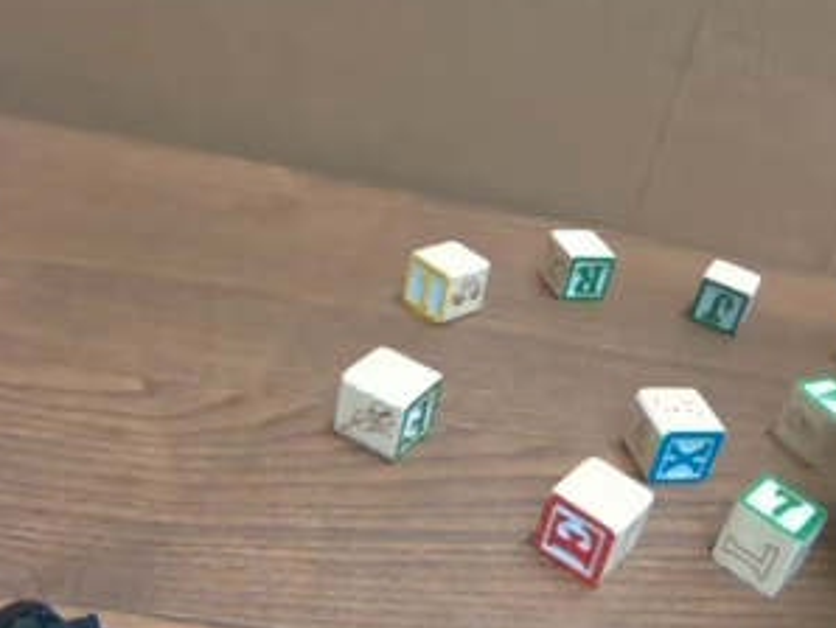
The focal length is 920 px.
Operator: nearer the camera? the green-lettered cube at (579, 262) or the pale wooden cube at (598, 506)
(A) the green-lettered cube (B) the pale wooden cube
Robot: B
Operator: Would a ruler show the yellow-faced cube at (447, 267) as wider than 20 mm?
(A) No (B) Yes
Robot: B
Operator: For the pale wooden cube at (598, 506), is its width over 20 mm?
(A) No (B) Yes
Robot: B
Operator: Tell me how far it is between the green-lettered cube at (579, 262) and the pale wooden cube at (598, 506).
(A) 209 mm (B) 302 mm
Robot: A
